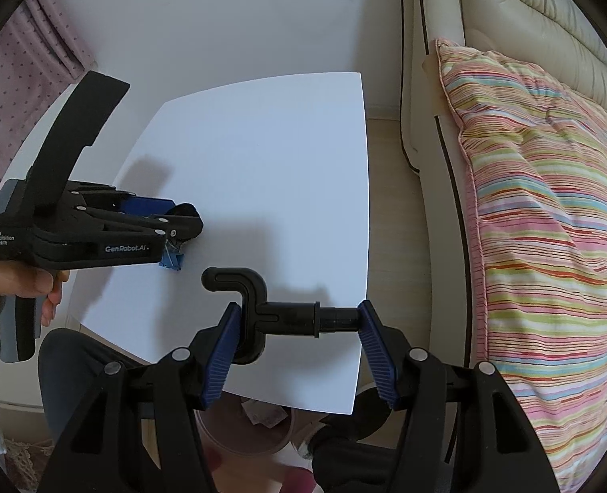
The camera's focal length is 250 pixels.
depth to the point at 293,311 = 4.4in
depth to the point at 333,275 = 6.8in
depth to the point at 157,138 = 11.5in
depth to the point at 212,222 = 8.2in
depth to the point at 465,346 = 10.7in
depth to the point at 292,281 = 7.0in
